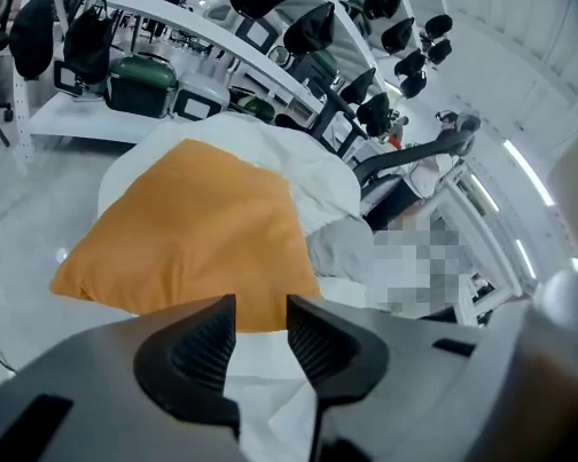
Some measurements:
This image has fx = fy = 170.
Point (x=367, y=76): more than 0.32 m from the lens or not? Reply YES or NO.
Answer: YES.
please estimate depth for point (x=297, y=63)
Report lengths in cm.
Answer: Around 64.4 cm.
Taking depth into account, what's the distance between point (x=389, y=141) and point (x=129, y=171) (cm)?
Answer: Around 233.0 cm.
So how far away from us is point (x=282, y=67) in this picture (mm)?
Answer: Around 667 mm.
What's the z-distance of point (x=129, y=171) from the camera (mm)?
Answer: Around 316 mm.
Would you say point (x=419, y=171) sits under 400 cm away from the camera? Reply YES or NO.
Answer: YES.
